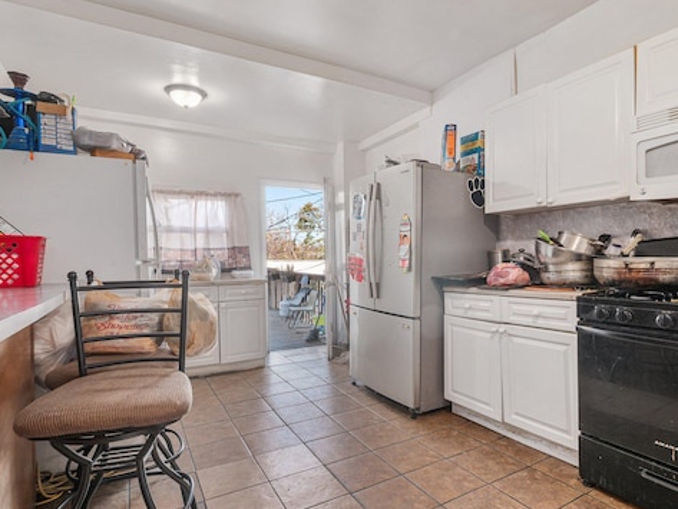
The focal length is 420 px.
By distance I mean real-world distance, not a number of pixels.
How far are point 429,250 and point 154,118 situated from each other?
337 cm

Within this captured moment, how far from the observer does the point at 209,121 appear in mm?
4614

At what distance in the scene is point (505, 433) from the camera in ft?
8.01

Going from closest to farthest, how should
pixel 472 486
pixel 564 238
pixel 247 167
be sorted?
1. pixel 472 486
2. pixel 564 238
3. pixel 247 167

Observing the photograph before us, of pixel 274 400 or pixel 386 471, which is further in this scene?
pixel 274 400

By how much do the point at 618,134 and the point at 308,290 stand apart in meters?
4.85

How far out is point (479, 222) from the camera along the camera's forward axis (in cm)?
305

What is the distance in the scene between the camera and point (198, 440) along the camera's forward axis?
2.63 meters

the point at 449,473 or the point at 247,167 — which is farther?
the point at 247,167

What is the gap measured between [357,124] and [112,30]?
2405 mm

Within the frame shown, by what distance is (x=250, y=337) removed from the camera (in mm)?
4156

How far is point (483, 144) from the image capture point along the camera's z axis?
304 cm

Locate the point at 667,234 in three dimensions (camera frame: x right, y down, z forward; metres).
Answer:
(1.78, -0.11, 2.09)

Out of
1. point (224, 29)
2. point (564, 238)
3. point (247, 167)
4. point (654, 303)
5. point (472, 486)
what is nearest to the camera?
point (654, 303)

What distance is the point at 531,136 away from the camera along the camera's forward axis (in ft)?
8.39

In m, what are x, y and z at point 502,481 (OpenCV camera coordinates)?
(0.80, 1.10, 1.96)

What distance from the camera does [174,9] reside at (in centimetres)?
275

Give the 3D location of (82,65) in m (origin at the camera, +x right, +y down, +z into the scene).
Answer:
(-1.90, -1.42, 3.31)

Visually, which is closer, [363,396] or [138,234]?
[138,234]

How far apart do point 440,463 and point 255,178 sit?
3878mm

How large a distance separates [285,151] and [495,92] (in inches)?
112

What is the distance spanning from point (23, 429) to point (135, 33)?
2468mm

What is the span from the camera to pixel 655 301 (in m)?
1.56
